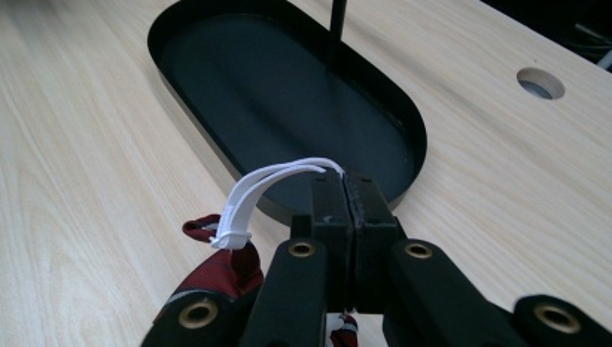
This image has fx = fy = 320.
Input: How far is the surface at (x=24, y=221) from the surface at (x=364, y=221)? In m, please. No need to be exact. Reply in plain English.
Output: They're about 0.26 metres apart.
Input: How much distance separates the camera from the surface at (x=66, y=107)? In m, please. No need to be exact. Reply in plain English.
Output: It's roughly 0.28 metres from the lens.
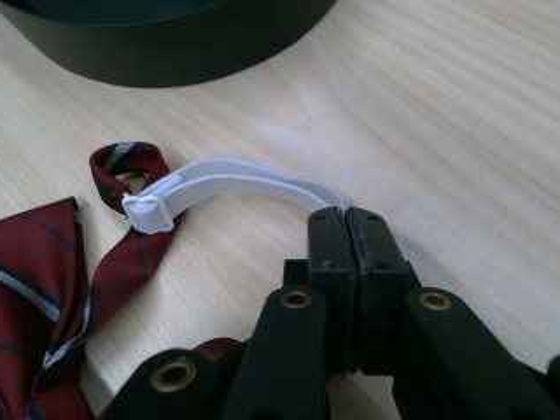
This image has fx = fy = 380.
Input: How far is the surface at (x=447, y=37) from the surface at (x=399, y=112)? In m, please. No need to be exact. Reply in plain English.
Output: They're about 0.04 metres apart.
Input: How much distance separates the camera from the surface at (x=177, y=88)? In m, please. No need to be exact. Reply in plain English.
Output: It's roughly 0.14 metres from the lens.
